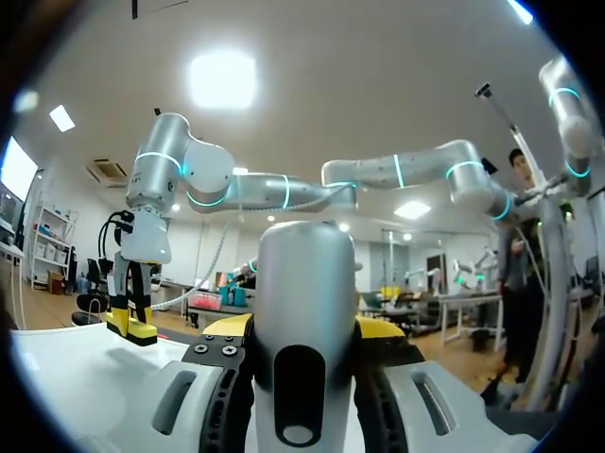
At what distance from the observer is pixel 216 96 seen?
1.471 m

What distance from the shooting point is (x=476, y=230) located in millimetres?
4057

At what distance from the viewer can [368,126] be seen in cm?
200.9

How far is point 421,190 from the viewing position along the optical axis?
10.151 feet

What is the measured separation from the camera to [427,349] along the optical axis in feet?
6.930

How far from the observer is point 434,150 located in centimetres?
44.0

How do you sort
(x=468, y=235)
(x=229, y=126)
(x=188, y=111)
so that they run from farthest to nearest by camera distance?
1. (x=468, y=235)
2. (x=229, y=126)
3. (x=188, y=111)

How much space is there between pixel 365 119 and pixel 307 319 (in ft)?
7.661

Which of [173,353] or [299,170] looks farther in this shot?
[299,170]

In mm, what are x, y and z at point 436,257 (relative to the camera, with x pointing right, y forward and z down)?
(3534, 4655, 644)

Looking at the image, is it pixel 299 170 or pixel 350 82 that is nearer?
pixel 350 82

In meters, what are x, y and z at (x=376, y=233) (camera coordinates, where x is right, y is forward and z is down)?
(1.875, 5.195, -0.004)

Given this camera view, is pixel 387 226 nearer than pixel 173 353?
No

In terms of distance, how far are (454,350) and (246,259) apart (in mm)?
4571

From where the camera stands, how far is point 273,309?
0.080 m

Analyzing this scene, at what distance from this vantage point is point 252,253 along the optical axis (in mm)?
4723

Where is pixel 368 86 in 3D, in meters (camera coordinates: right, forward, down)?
(0.581, 1.465, -1.409)

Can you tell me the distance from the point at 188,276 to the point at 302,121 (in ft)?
13.902

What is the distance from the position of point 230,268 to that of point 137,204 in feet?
15.202

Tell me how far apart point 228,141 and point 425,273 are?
516.3 centimetres

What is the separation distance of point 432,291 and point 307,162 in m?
4.141

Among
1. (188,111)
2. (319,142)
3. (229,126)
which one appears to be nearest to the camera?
(188,111)

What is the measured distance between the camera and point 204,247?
4495 mm
